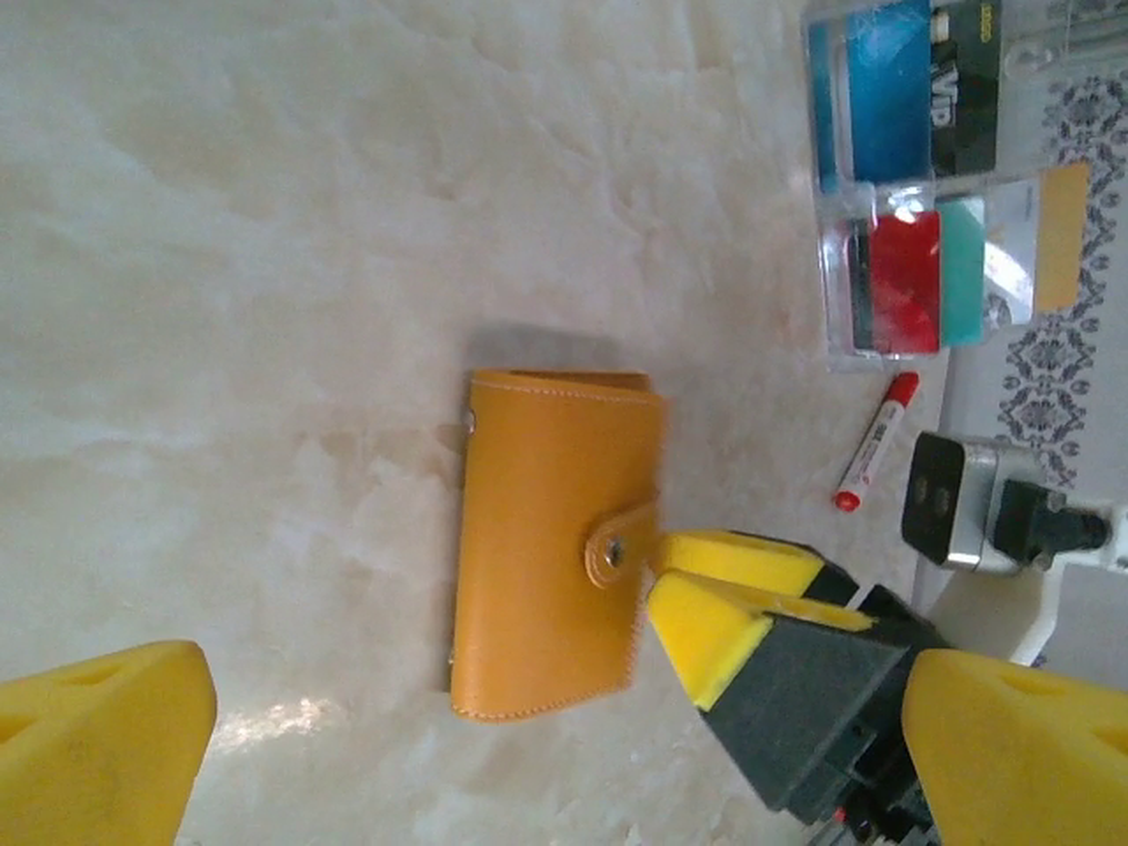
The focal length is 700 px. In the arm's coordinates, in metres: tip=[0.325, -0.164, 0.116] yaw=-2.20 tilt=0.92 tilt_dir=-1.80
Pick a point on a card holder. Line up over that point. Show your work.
Card holder: pixel (557, 547)
Where the gripper would land: (215, 536)
Gap right in the picture ~ 0.092 m
Gap up in the picture ~ -0.019 m
Picture right, in the arm's axes = (cos(yaw), sin(yaw)) = (cos(-2.20), sin(-2.20)) = (-0.589, -0.808)
Picture up, in the arm's axes = (-sin(yaw), cos(yaw)) = (0.808, -0.589)
Move = gap right * picture right + gap up * picture up = 0.092 * (-0.589, -0.808) + (-0.019) * (0.808, -0.589) = (-0.070, -0.063) m
Goal = tip + move = (0.325, -0.164) + (-0.070, -0.063) = (0.255, -0.227) m
Distance to move = sqrt((-0.070)**2 + (-0.063)**2) = 0.094 m
Already lined up (within 0.02 m)? 0.094 >= 0.02, so no
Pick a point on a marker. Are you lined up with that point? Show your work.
Marker: pixel (855, 483)
Where the gripper would land: (215, 536)
Gap right in the picture ~ 0.408 m
Gap up in the picture ~ -0.052 m (measured parallel to the ground, though from here the point appears above the landing spot)
Picture right, in the arm's axes = (cos(yaw), sin(yaw)) = (cos(-2.20), sin(-2.20)) = (-0.589, -0.808)
Picture up, in the arm's axes = (-sin(yaw), cos(yaw)) = (0.808, -0.589)
Move = gap right * picture right + gap up * picture up = 0.408 * (-0.589, -0.808) + (-0.052) * (0.808, -0.589) = (-0.282, -0.299) m
Goal = tip + move = (0.325, -0.164) + (-0.282, -0.299) = (0.043, -0.463) m
Distance to move = sqrt((-0.282)**2 + (-0.299)**2) = 0.411 m
Lined up (within 0.02 m)? 0.411 >= 0.02, so no
